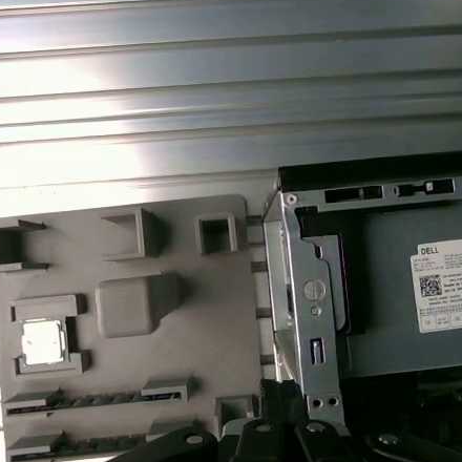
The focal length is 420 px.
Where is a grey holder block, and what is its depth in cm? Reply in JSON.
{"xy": [1, 246], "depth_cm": 33.0}
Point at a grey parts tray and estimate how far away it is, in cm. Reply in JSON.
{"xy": [124, 303], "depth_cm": 21.0}
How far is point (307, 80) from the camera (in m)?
0.366
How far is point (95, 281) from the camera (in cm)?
34.9
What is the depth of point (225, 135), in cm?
36.3
